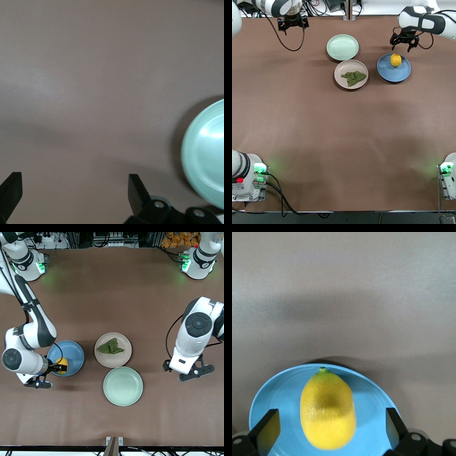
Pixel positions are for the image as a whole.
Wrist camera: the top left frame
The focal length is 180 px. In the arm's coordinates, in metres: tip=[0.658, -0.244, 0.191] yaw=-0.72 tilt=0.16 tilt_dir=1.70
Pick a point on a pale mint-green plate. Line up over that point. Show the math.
Pale mint-green plate: pixel (211, 154)
Going straight down, the gripper lands at: (93, 146)
Error right in the image ≈ 0.215 m
Error up in the image ≈ -0.013 m
Image right, in the arm's axes = (cos(yaw), sin(yaw)) = (cos(-0.72), sin(-0.72)) = (0.752, -0.659)
Image up, in the arm's axes = (-sin(yaw), cos(yaw)) = (0.659, 0.752)
Move = error right × image right + error up × image up = 0.215 × (0.752, -0.659) + (-0.013) × (0.659, 0.752) = (0.153, -0.151) m
Target = tip + move = (0.658, -0.244) + (0.153, -0.151) = (0.811, -0.395) m
Length of the move = √(0.153² + (-0.151)²) = 0.215 m
Already lined up (within 0.02 m)? 0.215 ≥ 0.02, so no
